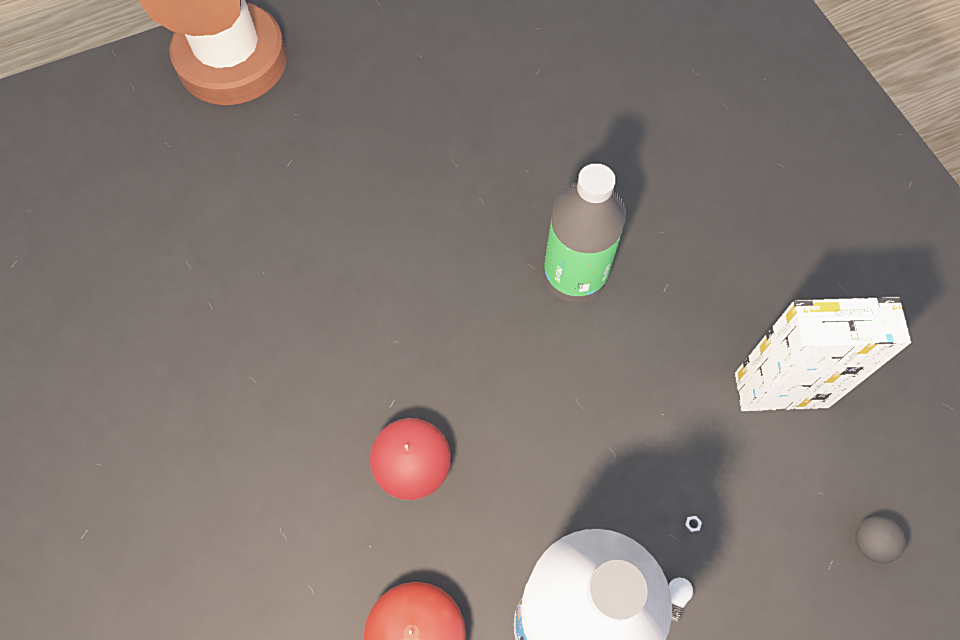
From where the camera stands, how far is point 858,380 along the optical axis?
73.1 centimetres

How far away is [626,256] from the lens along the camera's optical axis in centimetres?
86.9

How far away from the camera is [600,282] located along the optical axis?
32.38 inches

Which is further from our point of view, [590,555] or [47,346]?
[47,346]

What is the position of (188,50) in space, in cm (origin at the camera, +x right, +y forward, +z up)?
(-32.0, 93.0, 29.6)

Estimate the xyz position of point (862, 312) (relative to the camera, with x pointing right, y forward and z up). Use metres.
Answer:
(0.297, 0.658, 0.006)

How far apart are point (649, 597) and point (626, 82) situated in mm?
643

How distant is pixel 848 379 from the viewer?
727 millimetres

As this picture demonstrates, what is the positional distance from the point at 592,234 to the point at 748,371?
19.8 centimetres

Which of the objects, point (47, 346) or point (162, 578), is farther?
point (47, 346)

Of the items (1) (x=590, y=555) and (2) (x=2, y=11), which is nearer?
(1) (x=590, y=555)

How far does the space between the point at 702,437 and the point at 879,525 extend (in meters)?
0.164

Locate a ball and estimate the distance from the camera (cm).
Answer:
(880, 539), 71.9 cm

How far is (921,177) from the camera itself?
35.64 inches

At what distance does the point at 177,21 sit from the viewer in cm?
83.4

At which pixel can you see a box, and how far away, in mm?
[821,352], 662 mm

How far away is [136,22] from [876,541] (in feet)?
5.852

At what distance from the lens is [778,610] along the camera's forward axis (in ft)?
2.404

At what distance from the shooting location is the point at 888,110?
37.00 inches
